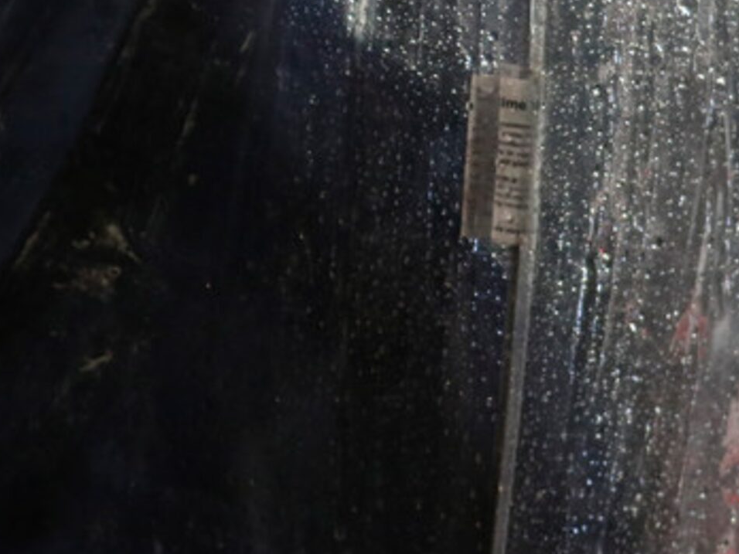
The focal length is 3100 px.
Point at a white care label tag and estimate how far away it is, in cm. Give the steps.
Pixel: (502, 158)
Edges: (496, 245), (507, 66)
Span in the image = sqrt((507 - 496)^2 + (245 - 66)^2) = 179 px
Actual span ≈ 5.8 cm
Depth = focal length * actual span / span in the image = 3100 * 5.8 / 179 = 100.4 cm
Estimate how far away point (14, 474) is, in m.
1.016
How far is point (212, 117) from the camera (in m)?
1.013
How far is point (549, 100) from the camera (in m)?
1.011
